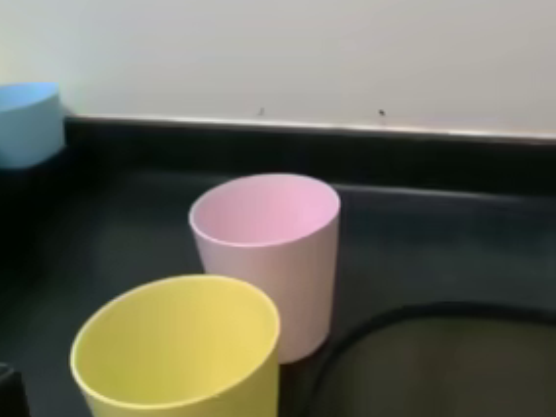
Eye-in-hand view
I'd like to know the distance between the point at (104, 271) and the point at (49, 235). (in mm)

around 73 millimeters

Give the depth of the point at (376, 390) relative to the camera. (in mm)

around 322 millimeters

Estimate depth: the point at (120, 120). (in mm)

around 564 millimeters

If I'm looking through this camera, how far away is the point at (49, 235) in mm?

around 484 millimeters

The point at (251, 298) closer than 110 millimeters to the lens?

no

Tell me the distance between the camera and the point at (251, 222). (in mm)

around 358 millimeters

